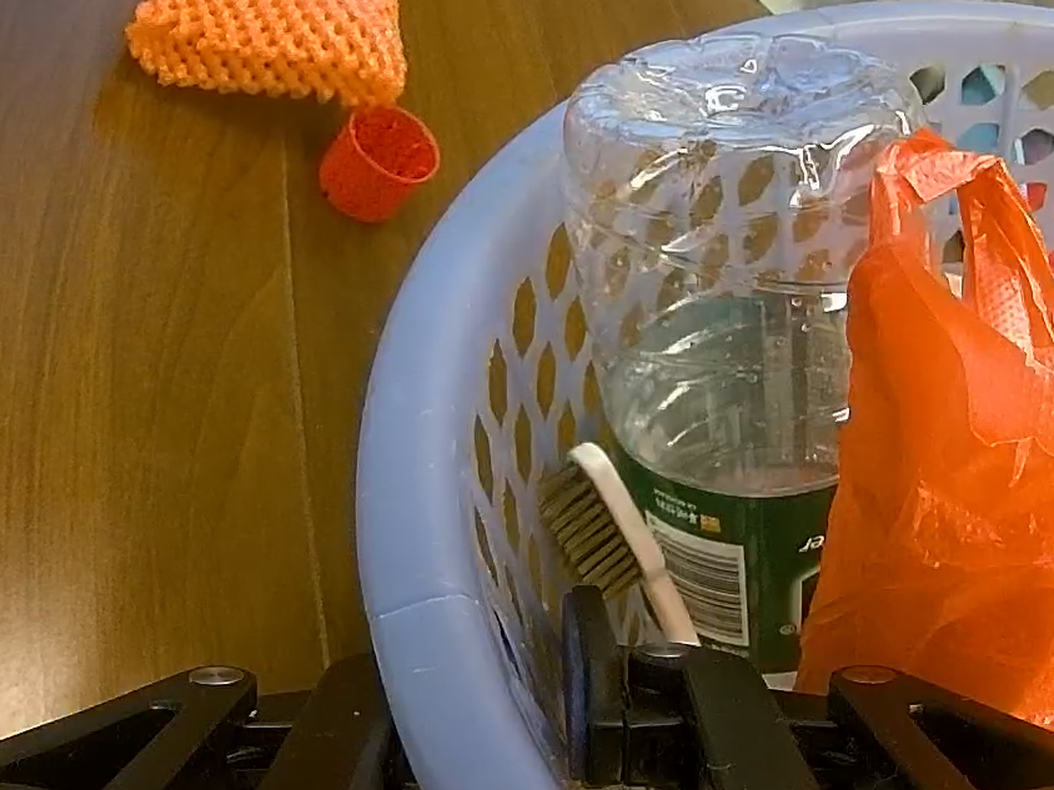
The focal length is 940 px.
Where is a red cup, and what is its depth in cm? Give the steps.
Location: (381, 155)
Endpoints: (344, 214), (412, 115)
Span in pixels = √((412 - 344)² + (214 - 115)²) = 120 px
Real span ≈ 4.0 cm
Depth = focal length · real span / span in pixels = 940 · 4.0 / 120 = 31.3 cm
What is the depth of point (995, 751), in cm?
7.3
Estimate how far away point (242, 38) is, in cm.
27.4
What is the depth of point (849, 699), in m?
0.083
